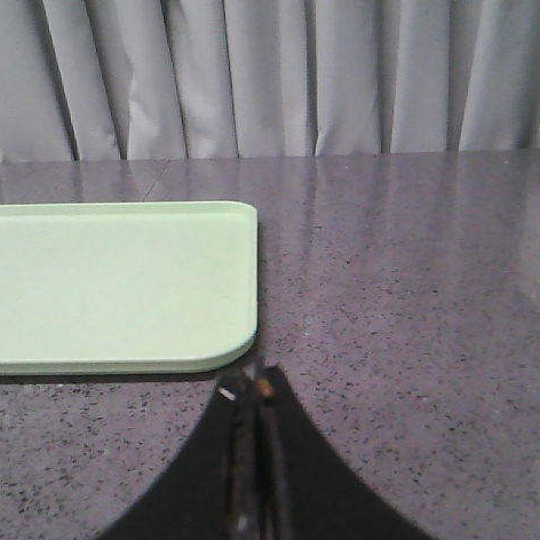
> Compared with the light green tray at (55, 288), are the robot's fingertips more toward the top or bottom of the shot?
Bottom.
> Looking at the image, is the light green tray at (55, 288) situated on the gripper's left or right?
Left.
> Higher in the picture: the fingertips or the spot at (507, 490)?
The fingertips.
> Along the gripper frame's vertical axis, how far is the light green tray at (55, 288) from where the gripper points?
Down 8.3cm.
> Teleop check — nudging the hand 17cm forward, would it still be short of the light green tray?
Yes.
